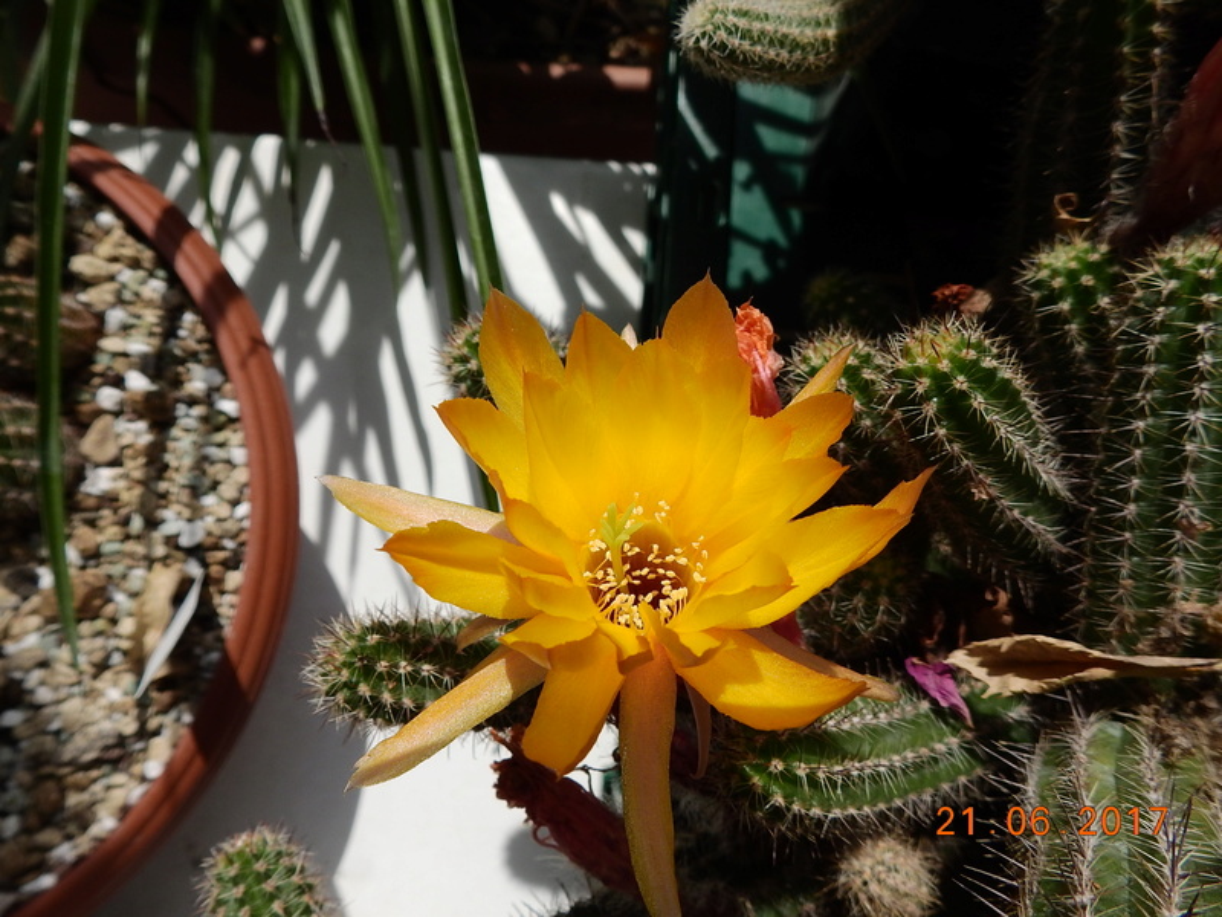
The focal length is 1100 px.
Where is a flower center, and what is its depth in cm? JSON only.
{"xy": [640, 567], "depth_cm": 16.3}
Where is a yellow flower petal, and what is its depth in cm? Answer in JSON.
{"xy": [449, 717], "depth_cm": 13.4}
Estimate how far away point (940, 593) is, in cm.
19.6
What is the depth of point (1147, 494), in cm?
16.4
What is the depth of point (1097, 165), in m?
0.189
